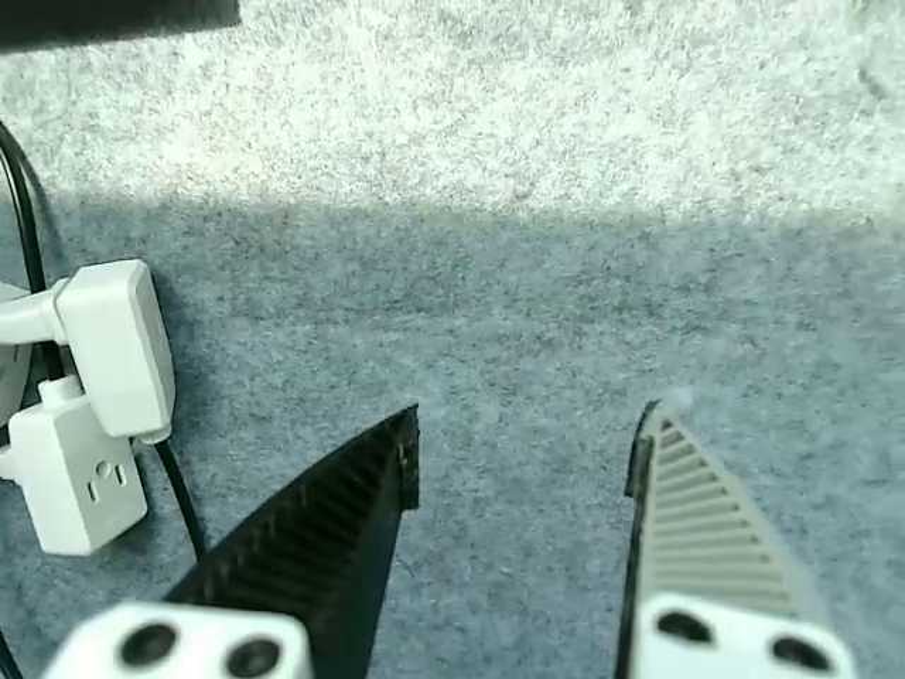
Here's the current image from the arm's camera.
physical length of the white block ... 0.052 meters
distance between the white socket cube seen at (79, 481) and the white block seen at (119, 348) ... 0.050 meters
